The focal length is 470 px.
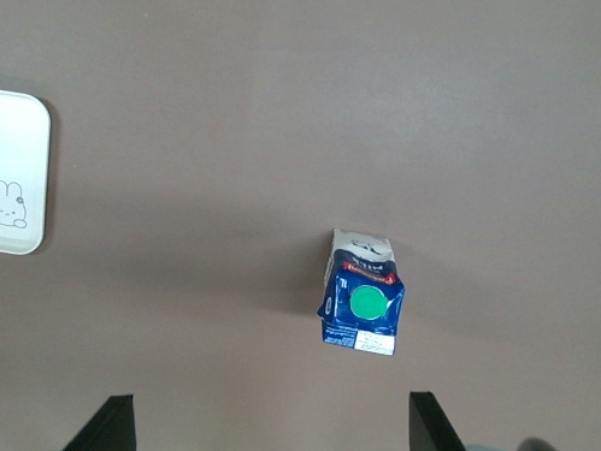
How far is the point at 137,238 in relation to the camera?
65.4 cm

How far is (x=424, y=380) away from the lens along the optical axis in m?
0.67

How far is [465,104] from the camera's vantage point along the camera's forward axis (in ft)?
1.98

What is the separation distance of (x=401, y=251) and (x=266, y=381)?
274mm

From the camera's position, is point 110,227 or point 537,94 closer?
point 537,94

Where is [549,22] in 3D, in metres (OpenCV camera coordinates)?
(0.314, -0.256, 0.582)

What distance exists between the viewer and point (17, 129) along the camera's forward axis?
0.63m

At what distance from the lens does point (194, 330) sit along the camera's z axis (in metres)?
0.67

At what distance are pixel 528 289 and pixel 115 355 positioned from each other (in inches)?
23.68

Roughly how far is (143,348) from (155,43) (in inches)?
16.78

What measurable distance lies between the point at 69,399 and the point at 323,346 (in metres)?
0.40

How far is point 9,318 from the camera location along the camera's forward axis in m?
0.68

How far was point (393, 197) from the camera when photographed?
62.9 centimetres

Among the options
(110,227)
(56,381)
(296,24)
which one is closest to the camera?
(296,24)

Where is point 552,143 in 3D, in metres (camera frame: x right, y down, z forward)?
(0.330, -0.107, 0.607)

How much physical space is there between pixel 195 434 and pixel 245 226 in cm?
33.3

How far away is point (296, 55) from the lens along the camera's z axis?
60.4cm

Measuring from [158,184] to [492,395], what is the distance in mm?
563

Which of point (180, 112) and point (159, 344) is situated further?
point (159, 344)

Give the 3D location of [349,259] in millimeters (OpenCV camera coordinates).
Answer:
(54, 37, 507)

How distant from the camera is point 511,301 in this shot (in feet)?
2.12

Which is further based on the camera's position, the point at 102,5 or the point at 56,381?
the point at 56,381

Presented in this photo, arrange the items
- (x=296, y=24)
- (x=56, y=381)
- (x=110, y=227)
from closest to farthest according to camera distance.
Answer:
(x=296, y=24) → (x=110, y=227) → (x=56, y=381)
